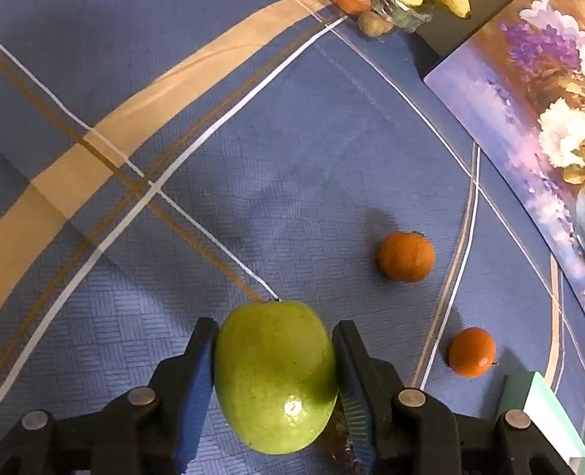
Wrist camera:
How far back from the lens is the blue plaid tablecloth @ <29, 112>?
134 mm

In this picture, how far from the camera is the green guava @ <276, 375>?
93 mm

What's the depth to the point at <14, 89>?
132 mm

